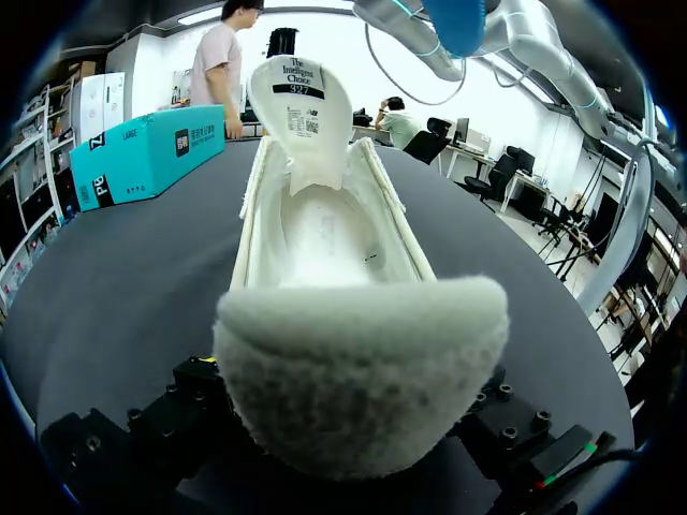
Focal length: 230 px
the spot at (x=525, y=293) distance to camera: 20.9 centimetres
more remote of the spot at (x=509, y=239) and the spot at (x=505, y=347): The spot at (x=509, y=239)
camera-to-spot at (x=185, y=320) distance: 13.5 centimetres
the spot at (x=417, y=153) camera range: 189.3 centimetres
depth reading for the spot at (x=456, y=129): 255.2 centimetres
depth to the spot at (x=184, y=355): 11.4 centimetres
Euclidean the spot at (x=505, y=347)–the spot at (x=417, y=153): 215.1 centimetres
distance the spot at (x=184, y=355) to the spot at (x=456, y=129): 362.6 centimetres
